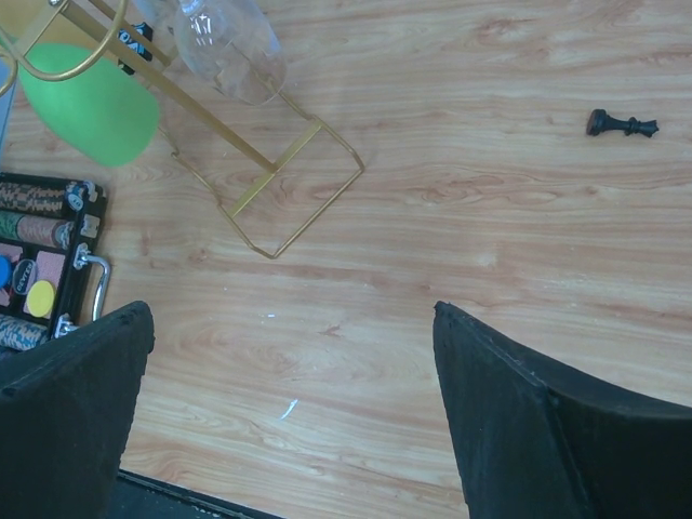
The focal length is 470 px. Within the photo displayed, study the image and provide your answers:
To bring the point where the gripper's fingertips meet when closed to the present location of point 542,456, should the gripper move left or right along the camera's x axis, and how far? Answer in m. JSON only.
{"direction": "right", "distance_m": 0.051}

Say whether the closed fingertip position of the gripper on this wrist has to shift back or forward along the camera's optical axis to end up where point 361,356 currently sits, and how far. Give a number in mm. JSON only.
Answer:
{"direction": "forward", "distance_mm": 350}

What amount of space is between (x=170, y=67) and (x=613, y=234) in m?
0.587

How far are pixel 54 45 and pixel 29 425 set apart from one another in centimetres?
36.8

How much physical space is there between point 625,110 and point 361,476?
447 millimetres

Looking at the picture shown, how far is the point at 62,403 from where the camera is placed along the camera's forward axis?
0.092 m

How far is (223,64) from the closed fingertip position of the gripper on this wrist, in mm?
261

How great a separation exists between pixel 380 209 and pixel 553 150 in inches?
7.19

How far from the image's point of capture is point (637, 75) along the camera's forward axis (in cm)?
47.5

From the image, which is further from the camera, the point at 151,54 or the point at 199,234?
the point at 151,54

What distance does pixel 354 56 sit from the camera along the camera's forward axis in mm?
562

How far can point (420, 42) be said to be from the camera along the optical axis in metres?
0.543

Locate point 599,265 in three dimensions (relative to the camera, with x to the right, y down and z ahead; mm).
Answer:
(236, 6, 455)

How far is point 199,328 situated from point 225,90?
304 mm

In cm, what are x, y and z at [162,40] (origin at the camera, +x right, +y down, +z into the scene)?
(-26.6, -31.8, 64.7)

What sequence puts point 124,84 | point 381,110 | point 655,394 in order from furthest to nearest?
point 381,110 → point 655,394 → point 124,84

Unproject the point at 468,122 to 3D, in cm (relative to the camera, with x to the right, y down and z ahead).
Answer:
(13.1, -14.7, 51.1)

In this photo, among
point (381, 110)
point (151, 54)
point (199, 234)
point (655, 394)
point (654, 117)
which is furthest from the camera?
point (151, 54)

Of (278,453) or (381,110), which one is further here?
(381,110)

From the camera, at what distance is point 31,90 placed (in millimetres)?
329

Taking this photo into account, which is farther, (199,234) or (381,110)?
(199,234)

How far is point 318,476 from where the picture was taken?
488 mm

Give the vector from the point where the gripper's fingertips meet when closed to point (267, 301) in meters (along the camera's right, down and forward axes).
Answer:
(-0.073, 0.031, 0.389)

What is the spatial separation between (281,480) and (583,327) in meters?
0.342

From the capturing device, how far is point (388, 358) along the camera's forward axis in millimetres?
491

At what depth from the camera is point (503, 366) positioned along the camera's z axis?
9.4 centimetres

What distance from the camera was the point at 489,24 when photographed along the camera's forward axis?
1.721 feet
